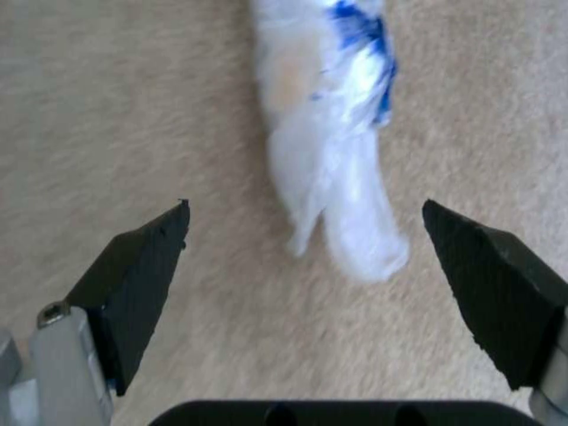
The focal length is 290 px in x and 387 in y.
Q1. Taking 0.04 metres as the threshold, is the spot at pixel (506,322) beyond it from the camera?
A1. Yep.

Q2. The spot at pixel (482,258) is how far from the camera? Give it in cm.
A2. 9 centimetres.

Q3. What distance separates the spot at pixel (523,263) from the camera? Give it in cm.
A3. 8 centimetres.

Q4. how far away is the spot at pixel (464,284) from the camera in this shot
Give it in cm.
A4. 10 centimetres.

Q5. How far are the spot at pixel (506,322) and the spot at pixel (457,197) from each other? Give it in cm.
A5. 21 centimetres.

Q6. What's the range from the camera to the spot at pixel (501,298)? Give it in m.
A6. 0.08 metres.

